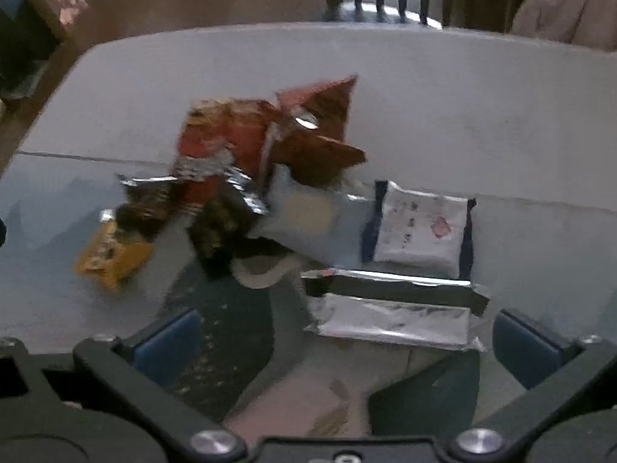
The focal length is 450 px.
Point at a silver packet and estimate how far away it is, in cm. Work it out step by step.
Position in the image: (350, 304)
Endpoints: (307, 299), (479, 317)
Apparent span = √((479 - 307)² + (317 - 299)²) = 173 px
Real span ≈ 12.2 cm
Depth = focal length × real span / apparent span = 450 × 12.2 / 173 = 31.7 cm
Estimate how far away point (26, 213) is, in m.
0.399
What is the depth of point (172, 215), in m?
0.369
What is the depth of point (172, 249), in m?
0.354
